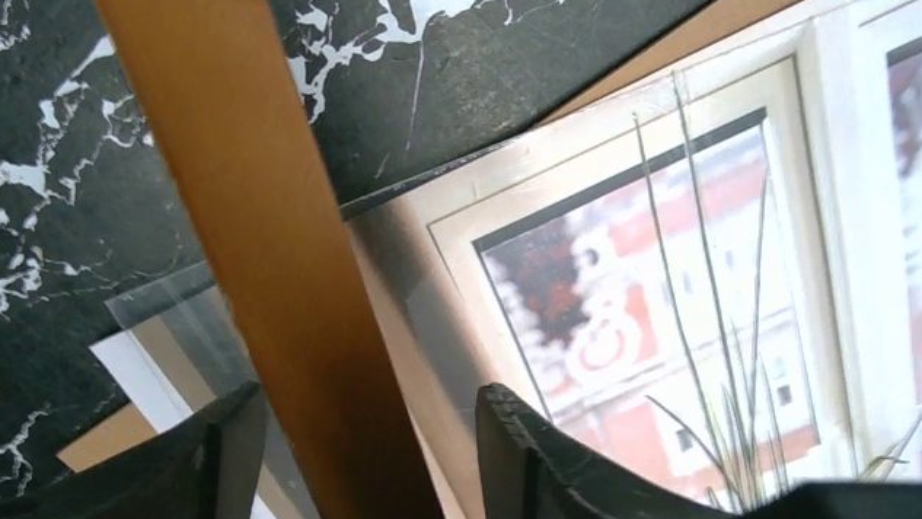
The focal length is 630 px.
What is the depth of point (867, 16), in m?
0.189
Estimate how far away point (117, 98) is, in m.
0.182
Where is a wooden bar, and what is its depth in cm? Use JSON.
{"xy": [187, 13], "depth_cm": 10.6}
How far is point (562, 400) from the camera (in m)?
0.239
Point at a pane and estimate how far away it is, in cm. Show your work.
Position in the image: (573, 263)
Endpoints: (537, 389), (788, 283)
Size in pixels = √((788 - 537)² + (389 - 283)²) = 272 px
Real size ≈ 9.8 cm
Distance from the camera = focal length · real size / size in pixels = 630 · 9.8 / 272 = 22.7 cm
